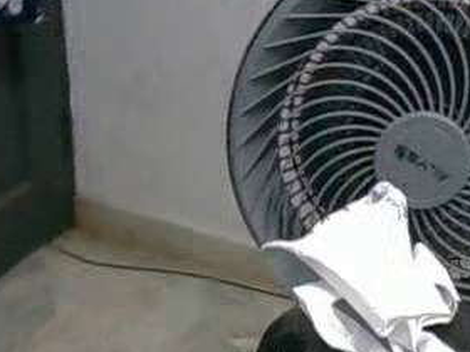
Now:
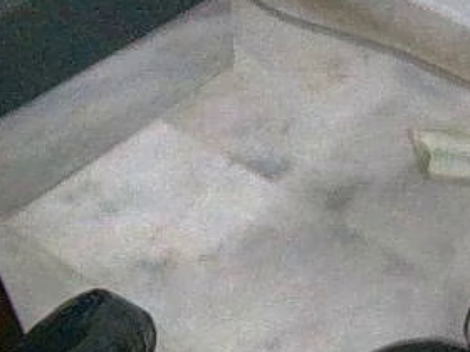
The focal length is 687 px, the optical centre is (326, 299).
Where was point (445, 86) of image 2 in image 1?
[244, 296]
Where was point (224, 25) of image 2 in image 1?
[41, 280]
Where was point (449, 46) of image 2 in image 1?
[240, 264]
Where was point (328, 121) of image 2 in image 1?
[150, 344]
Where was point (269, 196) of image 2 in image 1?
out of view
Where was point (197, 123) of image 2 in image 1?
out of view
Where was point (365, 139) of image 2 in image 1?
out of view
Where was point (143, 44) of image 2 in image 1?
out of view
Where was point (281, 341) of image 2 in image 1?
out of view
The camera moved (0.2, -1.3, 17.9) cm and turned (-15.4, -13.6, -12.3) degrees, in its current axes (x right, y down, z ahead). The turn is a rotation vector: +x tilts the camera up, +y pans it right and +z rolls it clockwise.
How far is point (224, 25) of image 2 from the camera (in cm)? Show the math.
Same point in image 1: (41, 280)
Lens distortion: small
With the camera's turn undone = (41, 280) rotated by (15.4, 13.6, 12.3) degrees = (238, 54)
Disparity in y = 54 - 25 = 29 px
Pixels from centre = 54 - 299 = -245 px
Depth = (focal length · move down - pixels from centre · move ahead) / disparity = (687 · (-1.3) - (-245) · 17.9) / 29 = (-893.1 - (-4385.5)) / 29 = 3492.4 / 29 = 120.4 cm
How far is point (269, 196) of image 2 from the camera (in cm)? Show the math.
Same point in image 1: out of view, so can't triangulate
Estimated depth ≈ 97.2 cm
